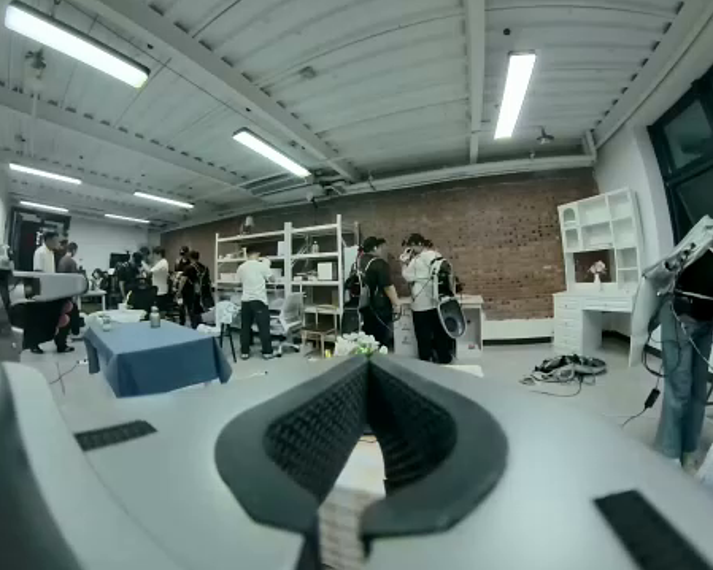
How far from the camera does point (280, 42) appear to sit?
1.204 m

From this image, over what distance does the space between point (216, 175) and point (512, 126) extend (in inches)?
165.06

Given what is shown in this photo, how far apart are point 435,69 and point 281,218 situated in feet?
12.649

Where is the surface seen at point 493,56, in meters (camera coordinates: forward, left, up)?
(1.215, -1.112, 1.805)

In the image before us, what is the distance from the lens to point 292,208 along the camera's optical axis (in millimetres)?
4470

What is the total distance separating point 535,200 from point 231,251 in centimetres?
555.9

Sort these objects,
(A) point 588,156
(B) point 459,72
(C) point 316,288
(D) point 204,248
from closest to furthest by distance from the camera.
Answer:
(B) point 459,72 < (A) point 588,156 < (C) point 316,288 < (D) point 204,248

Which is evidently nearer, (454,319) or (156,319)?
(156,319)

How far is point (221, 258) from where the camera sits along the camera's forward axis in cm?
453.4

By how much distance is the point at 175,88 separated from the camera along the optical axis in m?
1.508

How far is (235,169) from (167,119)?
1523 millimetres

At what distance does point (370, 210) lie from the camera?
381.0 centimetres

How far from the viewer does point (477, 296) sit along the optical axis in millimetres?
3111

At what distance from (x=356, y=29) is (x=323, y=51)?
1.115 feet

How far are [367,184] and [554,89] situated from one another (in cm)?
272.6

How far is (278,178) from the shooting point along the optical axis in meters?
3.558

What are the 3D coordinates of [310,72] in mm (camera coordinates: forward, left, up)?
(1551, 432, 1794)

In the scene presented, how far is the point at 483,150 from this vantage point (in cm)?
279.5

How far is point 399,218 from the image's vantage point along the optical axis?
3622mm

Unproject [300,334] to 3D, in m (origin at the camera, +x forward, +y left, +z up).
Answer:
(3.645, 0.834, -0.751)

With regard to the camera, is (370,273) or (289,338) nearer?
(370,273)

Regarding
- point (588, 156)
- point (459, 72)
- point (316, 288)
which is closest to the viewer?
point (459, 72)

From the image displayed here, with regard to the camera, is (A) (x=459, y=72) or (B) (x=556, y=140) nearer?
(A) (x=459, y=72)
